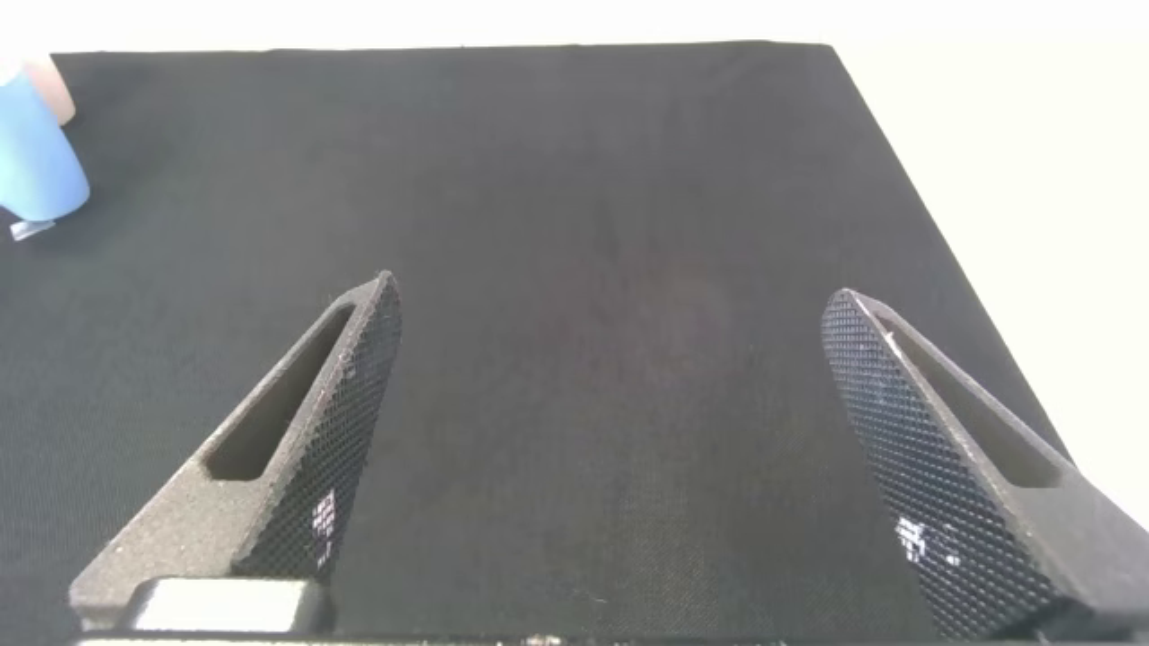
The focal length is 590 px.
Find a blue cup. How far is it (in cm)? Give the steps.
Location: (45, 191)
Edges: (44, 103), (44, 221)
Size in pixels = 221 - 103 = 118 px
Actual size ≈ 9.0 cm
Distance from the camera = focal length · actual size / size in pixels = 590 · 9.0 / 118 = 45.0 cm
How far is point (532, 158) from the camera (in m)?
0.49
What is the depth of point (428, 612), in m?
0.27
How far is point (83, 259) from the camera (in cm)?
43.4
